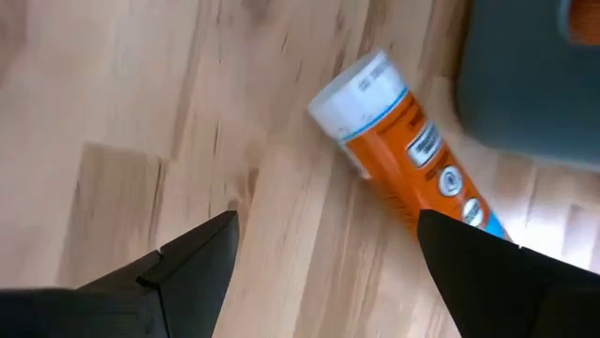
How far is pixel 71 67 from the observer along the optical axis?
14.5 centimetres

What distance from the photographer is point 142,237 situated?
0.519ft

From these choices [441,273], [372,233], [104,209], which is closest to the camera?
[441,273]

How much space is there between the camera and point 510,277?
6.6 cm

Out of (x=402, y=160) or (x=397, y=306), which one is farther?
(x=397, y=306)

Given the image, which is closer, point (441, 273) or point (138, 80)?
point (441, 273)

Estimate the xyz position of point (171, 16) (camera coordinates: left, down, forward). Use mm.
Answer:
(72, -80, 158)

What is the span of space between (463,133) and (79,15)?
24.4cm

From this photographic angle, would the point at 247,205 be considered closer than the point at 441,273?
No

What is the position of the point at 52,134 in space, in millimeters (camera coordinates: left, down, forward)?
(122, -16, 144)

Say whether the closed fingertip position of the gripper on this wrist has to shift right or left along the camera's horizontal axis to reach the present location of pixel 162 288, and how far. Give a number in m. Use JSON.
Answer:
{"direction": "left", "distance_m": 0.039}

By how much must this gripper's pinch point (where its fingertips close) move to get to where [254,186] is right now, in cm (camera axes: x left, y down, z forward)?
(4.2, -0.8, 6.7)

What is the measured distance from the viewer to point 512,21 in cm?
16.3

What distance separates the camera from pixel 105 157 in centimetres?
15.1

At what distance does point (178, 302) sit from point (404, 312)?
19.5cm

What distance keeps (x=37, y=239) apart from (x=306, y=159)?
141mm

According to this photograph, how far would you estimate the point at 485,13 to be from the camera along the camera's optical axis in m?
0.19

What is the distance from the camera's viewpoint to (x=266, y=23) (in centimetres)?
17.4

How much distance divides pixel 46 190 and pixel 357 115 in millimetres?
153

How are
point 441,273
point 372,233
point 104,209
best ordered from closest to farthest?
point 441,273, point 104,209, point 372,233

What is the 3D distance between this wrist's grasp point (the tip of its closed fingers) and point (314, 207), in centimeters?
8.3

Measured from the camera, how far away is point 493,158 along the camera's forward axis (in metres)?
0.23

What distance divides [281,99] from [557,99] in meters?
0.14

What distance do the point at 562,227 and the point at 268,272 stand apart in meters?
0.26

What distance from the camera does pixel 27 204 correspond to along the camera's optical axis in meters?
0.14

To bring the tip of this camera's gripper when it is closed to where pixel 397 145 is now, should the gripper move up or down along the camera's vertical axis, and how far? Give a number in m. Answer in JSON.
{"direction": "up", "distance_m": 0.031}

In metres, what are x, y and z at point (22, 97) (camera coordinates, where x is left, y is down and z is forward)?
(0.132, -0.033, 0.139)
